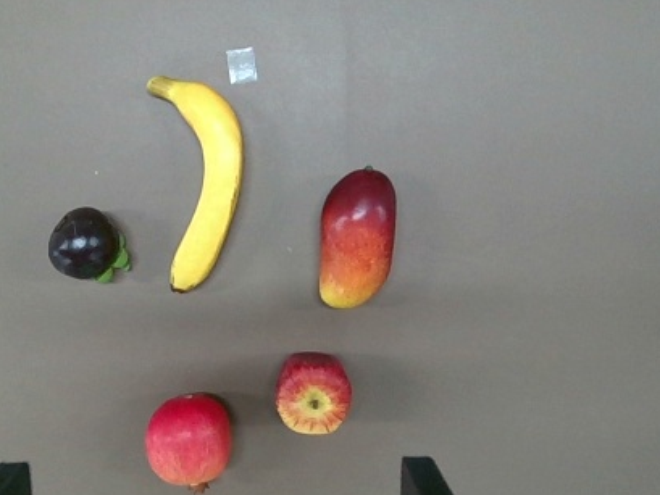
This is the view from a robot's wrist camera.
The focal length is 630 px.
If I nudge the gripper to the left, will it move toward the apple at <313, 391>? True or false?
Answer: false
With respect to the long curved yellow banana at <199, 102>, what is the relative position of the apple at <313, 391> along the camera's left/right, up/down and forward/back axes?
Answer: right: 0.097 m, then down: 0.243 m, then back: 0.010 m
